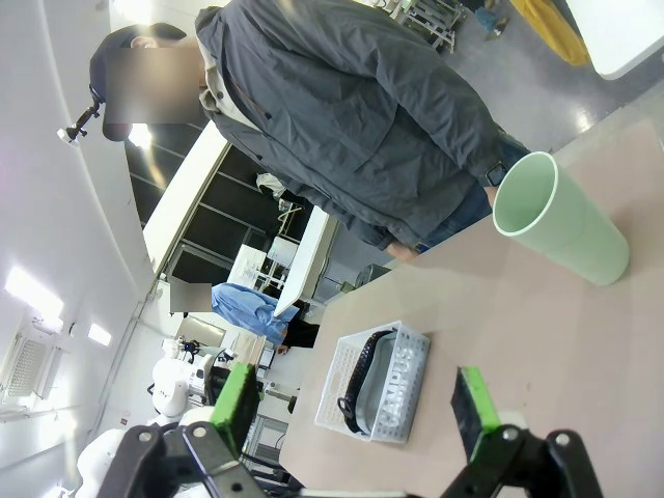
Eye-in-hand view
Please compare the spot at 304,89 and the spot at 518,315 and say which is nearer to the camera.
The spot at 518,315.
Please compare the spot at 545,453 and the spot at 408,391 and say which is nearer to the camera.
The spot at 545,453.
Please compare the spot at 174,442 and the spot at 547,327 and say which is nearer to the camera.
The spot at 174,442.
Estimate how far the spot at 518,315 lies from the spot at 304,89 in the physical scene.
About 51.3 centimetres.
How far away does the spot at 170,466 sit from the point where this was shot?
About 9.1 centimetres.
